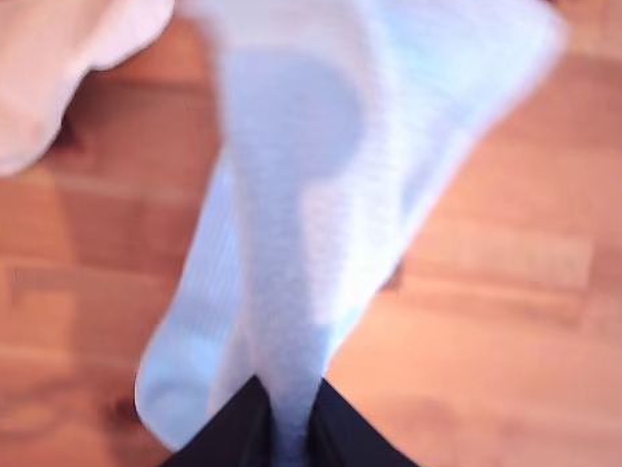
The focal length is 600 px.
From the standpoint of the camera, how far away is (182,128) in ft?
1.001

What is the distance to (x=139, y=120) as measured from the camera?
30.4 cm

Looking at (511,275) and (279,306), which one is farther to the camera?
(511,275)

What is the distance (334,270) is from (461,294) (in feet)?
0.622

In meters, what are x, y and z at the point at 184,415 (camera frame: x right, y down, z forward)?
(-0.062, 0.089, 0.290)

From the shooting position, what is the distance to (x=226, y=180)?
0.299 m

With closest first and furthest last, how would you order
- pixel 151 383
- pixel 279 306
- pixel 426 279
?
pixel 279 306
pixel 151 383
pixel 426 279

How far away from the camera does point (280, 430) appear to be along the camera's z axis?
111mm

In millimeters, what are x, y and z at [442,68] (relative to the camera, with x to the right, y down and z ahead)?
(61, -76, 289)

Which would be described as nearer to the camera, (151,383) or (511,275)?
(151,383)

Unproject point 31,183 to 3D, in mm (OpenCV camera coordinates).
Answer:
(-142, -25, 302)

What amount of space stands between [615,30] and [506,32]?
0.056 m

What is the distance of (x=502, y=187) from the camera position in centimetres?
31.5

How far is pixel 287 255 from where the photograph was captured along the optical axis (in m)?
0.142

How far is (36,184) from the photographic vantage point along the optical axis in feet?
0.992

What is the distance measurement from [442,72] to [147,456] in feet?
0.799

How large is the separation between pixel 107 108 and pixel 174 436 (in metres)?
0.167

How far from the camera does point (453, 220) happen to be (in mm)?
314

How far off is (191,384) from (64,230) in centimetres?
10.3

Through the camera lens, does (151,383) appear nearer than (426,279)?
Yes

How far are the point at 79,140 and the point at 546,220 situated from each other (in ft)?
0.789

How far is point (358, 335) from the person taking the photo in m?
0.314

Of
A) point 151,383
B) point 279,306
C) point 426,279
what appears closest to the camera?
point 279,306
